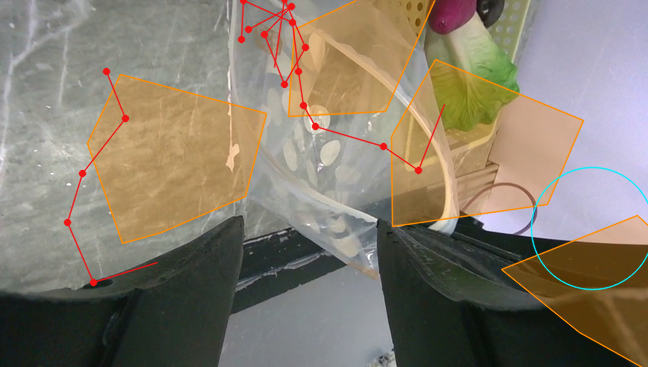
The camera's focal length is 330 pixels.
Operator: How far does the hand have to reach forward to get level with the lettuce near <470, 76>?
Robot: 28.7cm.
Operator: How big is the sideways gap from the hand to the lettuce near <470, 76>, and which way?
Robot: Right 18.9cm.
